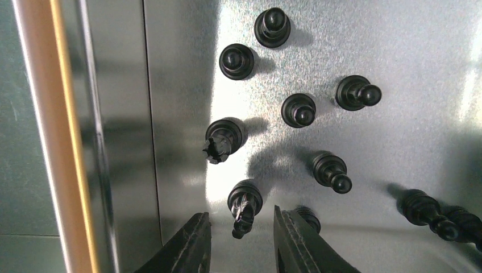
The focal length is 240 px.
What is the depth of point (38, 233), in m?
0.141
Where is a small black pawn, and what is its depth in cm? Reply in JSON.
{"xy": [358, 94], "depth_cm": 9.5}
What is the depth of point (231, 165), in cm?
12.5
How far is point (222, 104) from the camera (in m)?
0.119
